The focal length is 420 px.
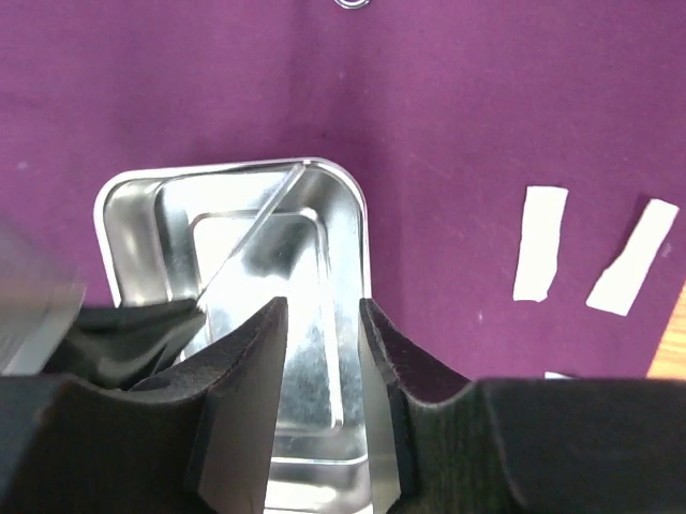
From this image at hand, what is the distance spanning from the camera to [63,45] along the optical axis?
259mm

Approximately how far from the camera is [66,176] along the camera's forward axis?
0.936 feet

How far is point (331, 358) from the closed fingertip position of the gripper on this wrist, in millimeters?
154

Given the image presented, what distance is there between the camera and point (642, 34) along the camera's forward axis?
8.37 inches

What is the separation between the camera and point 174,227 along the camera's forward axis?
28.4cm

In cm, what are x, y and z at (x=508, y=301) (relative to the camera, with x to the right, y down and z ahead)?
(10.6, 3.0, 26.3)

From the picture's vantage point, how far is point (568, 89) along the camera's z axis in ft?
0.736

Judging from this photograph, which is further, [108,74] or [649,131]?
[108,74]

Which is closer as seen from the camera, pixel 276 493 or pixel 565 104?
pixel 565 104

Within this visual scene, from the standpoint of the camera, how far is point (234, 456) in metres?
0.079

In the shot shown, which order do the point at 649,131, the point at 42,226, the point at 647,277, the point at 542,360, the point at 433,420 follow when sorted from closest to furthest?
1. the point at 433,420
2. the point at 649,131
3. the point at 647,277
4. the point at 542,360
5. the point at 42,226

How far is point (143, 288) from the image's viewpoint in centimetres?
27.0

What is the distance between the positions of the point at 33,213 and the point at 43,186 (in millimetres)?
23

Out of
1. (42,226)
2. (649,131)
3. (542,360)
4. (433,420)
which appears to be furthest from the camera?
(42,226)

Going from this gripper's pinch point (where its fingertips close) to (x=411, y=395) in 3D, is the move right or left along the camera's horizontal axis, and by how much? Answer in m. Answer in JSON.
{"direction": "right", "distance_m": 0.018}

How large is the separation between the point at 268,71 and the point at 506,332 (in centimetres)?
22.0

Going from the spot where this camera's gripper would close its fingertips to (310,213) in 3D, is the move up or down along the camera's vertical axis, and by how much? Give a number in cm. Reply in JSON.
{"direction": "up", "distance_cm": 4.5}

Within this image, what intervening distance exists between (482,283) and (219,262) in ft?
0.574

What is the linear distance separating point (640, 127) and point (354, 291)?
0.188 m

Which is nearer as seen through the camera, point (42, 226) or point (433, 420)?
point (433, 420)

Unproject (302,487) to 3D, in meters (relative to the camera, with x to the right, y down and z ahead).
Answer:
(-0.028, 0.175, 0.309)

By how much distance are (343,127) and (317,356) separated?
15.6 cm

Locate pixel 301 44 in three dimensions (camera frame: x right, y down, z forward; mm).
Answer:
(-22, -121, 239)

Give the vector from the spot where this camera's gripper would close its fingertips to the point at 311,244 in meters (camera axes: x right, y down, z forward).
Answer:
(-0.012, -0.026, 0.123)

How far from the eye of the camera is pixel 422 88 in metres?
0.236

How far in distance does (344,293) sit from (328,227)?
0.046 meters

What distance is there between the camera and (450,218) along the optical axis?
0.254m
